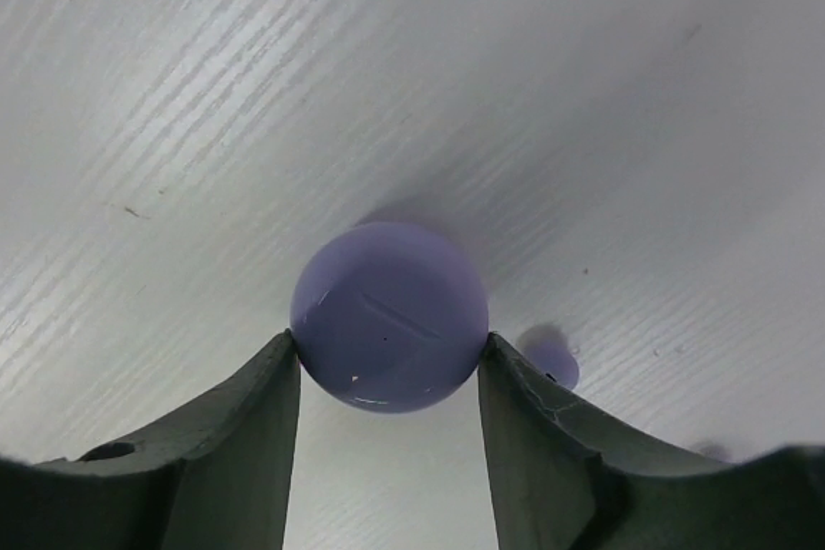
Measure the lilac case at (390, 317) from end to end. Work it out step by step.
Real span ≈ 5.0 cm
Edges: (290, 317), (487, 317)
Span in the image = 487 − 290 = 197 px
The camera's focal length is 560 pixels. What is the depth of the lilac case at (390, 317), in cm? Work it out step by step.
Depth = focal length × real span ÷ span in the image = 560 × 5.0 ÷ 197 = 14.2 cm
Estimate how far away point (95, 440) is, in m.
0.182
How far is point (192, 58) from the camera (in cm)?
13.5
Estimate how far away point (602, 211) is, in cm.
14.5
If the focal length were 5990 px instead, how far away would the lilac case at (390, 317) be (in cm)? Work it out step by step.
Depth = focal length × real span ÷ span in the image = 5990 × 5.0 ÷ 197 = 152.0 cm
